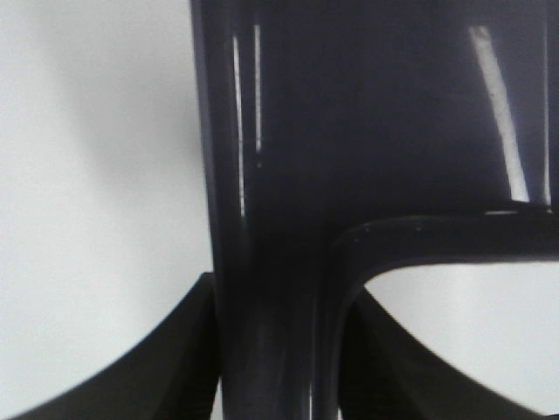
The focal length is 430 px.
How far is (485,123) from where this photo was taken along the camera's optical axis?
0.16 metres

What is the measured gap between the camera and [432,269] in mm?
189

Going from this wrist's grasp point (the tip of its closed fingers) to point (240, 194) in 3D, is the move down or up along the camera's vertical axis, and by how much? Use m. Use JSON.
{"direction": "up", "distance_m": 0.030}

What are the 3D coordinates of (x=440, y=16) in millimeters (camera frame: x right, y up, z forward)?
(53, 57, 142)

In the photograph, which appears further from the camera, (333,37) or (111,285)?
(111,285)

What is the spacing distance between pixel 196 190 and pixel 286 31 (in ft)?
0.23

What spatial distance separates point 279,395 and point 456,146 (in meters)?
0.11

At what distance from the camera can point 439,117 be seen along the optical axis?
155 mm

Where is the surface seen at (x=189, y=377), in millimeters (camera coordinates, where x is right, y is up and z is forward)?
(-16, -33, 77)

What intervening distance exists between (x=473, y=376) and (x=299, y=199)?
13.5 cm

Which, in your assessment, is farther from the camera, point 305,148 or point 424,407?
point 305,148

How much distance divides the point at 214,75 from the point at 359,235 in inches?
3.21

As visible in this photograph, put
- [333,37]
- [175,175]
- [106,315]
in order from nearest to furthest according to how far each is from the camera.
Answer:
[333,37] < [175,175] < [106,315]

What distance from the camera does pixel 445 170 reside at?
0.532 ft

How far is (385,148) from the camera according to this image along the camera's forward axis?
0.521 ft

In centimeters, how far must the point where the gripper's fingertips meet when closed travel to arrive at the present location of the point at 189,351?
4.5

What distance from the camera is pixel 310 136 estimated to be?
0.514 feet

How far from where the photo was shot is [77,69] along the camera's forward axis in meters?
0.15

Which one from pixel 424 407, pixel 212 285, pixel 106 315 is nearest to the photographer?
pixel 424 407

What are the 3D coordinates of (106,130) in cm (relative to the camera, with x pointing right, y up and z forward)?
(-6.3, 2.2, 16.1)

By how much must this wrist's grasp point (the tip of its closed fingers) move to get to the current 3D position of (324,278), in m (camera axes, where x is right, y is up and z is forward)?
(0.018, -0.001, 0.042)

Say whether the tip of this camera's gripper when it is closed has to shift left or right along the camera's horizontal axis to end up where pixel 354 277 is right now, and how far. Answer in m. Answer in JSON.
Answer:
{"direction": "right", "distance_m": 0.030}

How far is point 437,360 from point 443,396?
13mm

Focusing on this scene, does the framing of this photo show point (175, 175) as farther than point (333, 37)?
Yes

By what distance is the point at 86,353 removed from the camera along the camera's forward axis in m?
0.21

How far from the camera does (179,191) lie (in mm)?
172
